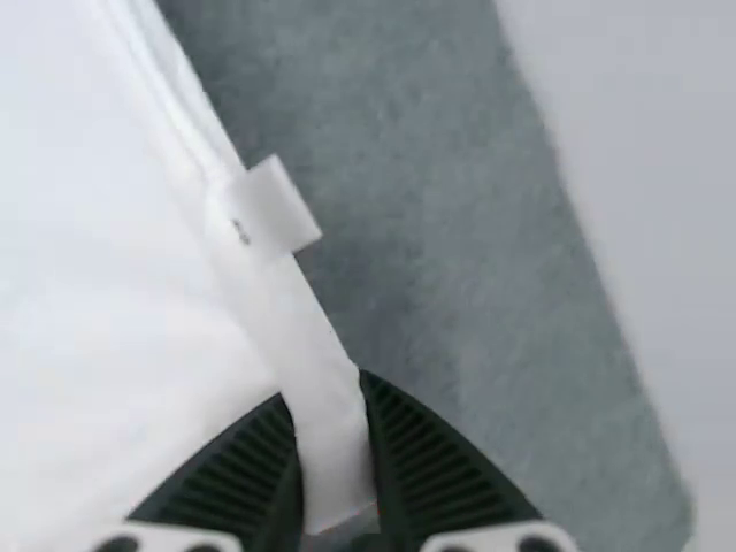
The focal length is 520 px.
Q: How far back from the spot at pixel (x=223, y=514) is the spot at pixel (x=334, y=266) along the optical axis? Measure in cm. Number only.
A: 15.2
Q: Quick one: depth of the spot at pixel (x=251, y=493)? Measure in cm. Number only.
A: 8.7
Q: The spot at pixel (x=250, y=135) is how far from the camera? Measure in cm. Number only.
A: 20.9
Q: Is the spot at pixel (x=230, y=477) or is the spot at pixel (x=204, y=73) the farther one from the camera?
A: spot at pixel (x=204, y=73)
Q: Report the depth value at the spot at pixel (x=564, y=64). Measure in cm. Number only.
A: 27.1
